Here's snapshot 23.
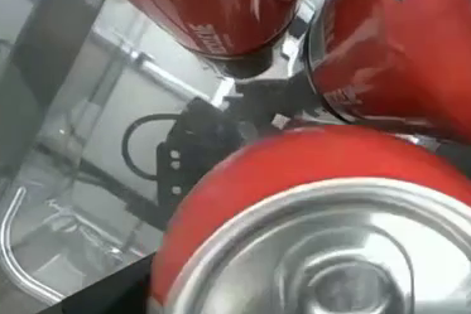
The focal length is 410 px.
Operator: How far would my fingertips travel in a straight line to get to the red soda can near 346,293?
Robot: 46 mm
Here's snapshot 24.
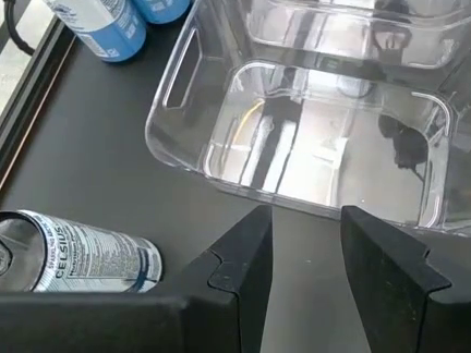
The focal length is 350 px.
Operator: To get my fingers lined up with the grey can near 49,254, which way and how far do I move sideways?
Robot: left by 131 mm
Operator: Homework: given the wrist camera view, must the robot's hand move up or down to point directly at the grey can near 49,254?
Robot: down
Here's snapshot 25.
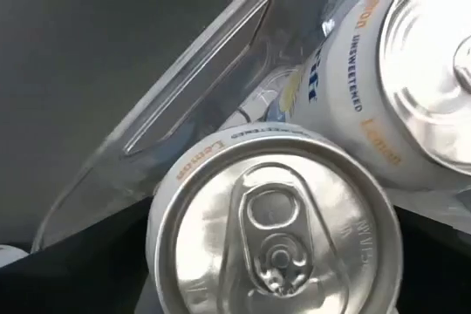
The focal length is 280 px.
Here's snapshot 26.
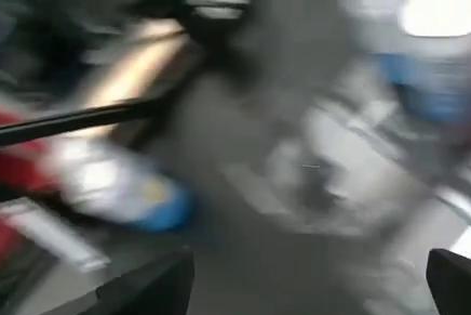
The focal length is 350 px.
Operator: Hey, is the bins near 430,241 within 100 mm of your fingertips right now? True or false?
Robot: false
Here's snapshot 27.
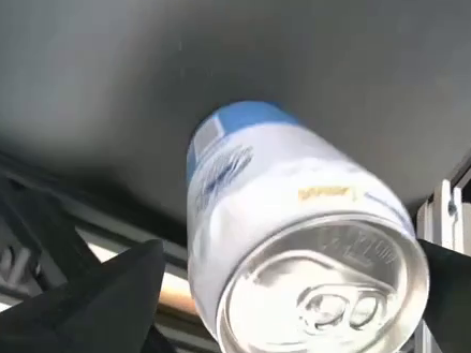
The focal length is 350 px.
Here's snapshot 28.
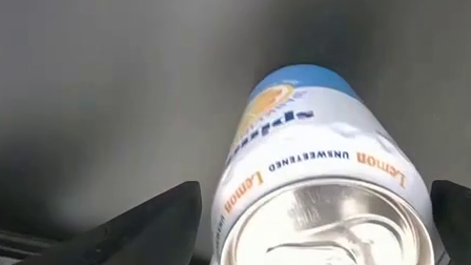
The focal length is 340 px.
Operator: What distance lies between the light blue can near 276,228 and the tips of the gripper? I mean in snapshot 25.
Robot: 41 mm
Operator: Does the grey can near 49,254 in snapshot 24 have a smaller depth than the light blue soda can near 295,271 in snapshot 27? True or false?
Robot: false
